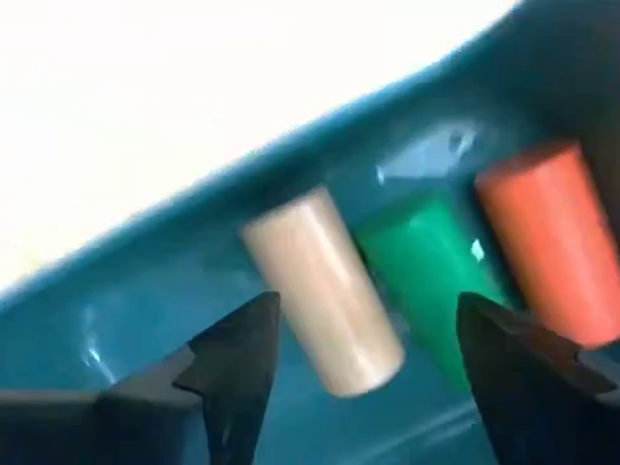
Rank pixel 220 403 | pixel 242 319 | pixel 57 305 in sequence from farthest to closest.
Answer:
pixel 57 305 → pixel 242 319 → pixel 220 403

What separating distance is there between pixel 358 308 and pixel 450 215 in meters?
0.041

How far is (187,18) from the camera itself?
13.7 cm

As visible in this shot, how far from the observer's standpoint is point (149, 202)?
0.153 metres

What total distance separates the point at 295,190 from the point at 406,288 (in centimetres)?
4.9

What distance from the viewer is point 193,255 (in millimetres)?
153

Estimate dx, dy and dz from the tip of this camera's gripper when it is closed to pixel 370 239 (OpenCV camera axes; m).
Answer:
(0.003, -0.017, 0.025)

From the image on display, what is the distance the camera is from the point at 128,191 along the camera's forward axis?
0.152m

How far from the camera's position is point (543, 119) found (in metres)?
0.135

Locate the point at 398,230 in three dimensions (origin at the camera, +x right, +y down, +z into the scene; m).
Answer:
(0.027, -0.001, 0.128)

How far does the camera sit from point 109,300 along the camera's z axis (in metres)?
0.159

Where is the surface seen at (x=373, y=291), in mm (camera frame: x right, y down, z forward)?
(21, 19, 138)

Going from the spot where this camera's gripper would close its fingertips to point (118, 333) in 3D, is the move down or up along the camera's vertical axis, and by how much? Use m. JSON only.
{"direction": "down", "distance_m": 0.019}

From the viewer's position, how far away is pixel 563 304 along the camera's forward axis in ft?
0.446

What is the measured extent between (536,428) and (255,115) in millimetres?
119

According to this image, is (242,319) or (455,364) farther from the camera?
(455,364)

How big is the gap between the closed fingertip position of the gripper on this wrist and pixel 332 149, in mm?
56

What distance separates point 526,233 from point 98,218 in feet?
0.486

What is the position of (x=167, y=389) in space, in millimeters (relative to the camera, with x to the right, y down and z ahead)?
(-20, 22, 60)

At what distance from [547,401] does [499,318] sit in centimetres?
2.0

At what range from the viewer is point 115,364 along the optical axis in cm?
16.6

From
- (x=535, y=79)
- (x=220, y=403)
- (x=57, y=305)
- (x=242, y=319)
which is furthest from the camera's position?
(x=57, y=305)

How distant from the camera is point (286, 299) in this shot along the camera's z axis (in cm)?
13.3

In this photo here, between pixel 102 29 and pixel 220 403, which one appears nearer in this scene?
pixel 220 403

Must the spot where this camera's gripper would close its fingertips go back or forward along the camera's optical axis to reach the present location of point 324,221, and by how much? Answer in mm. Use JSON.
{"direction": "forward", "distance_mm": 19}

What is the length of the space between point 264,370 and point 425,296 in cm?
6.4
